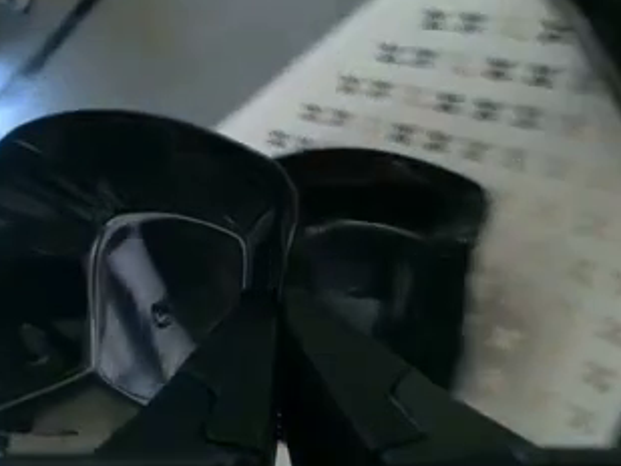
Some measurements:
[request] What's the 3D distance the mini shaped plate located at (117, 272) to the surface at (274, 57), in meters? Number only.
[reply] 1.482
[request] How much distance separates the camera from the surface at (467, 248), in meters? Number only.
[reply] 0.181
[request] What is the depth value of the surface at (274, 57), in meters? Number only.
[reply] 1.542
[request] Compute the depth of the surface at (23, 412) in camera coordinates. Use meters. Number only.
[reply] 0.126
[request] The surface at (561, 203) and the mini shaped plate located at (117, 272): which of them is farther from the lens?
[reply] surface at (561, 203)
[request] For my depth test, please say which of the surface at (9, 43) and the surface at (617, 137) is the farther object.
[reply] surface at (9, 43)
[request] Estimate the distance from the camera to the surface at (537, 229). Use meters. Number only.
[reply] 0.176
